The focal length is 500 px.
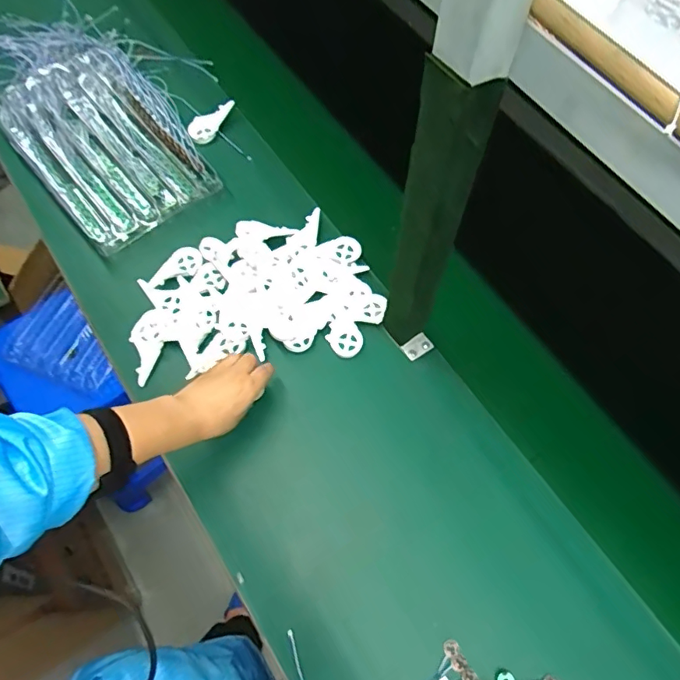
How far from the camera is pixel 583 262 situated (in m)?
0.735

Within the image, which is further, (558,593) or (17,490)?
(558,593)

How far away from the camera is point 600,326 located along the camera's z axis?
0.774 m

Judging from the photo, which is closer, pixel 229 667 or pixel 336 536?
pixel 229 667

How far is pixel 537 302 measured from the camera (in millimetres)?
778

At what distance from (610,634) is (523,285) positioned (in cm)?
47.7

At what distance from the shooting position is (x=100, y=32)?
97.2 cm

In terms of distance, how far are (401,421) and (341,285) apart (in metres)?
0.220

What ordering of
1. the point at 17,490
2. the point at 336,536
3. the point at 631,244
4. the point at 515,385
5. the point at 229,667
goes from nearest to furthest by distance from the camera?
1. the point at 17,490
2. the point at 229,667
3. the point at 336,536
4. the point at 631,244
5. the point at 515,385

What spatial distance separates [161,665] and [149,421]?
9.42 inches

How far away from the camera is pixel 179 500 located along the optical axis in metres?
1.309

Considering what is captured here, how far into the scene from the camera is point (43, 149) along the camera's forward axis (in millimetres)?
827

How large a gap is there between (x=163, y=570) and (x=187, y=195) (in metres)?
0.974

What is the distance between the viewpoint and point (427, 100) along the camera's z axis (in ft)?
1.272

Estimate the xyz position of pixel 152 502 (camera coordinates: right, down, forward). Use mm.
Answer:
(-501, 436, 1313)

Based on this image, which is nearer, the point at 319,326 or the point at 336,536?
the point at 336,536

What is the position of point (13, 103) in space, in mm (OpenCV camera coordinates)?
(-544, -392, 876)

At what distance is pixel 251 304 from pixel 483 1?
0.475 m

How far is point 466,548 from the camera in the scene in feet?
1.911

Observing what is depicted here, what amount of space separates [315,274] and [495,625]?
20.37 inches

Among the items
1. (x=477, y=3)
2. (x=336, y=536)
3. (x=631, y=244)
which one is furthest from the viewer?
(x=631, y=244)

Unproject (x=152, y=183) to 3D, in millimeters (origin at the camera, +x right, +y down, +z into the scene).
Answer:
(-302, -250, 830)

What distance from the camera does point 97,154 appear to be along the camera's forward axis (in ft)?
2.778
